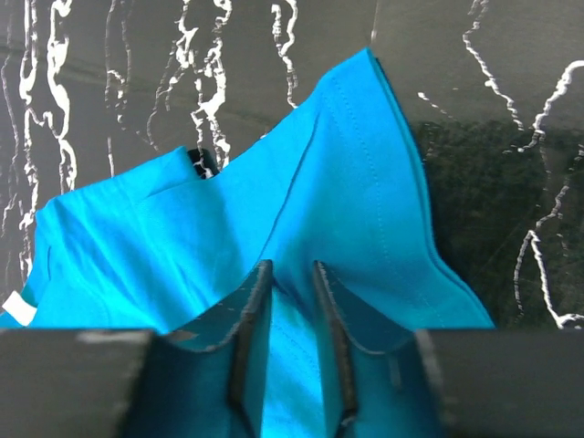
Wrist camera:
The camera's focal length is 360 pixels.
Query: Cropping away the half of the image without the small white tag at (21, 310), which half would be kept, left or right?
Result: Left.
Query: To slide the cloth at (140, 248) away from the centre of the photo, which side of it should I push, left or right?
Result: Right.
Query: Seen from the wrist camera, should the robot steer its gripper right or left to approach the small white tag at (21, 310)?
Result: Left.
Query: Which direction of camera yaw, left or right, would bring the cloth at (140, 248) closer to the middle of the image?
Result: Left.
